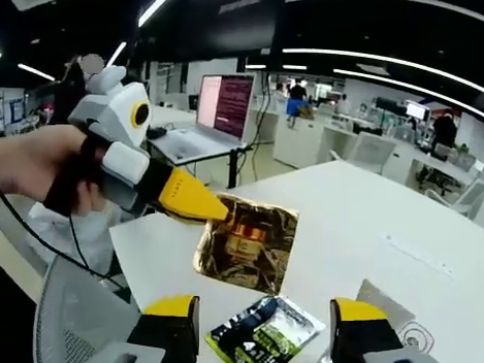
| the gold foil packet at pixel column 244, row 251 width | 6 cm |
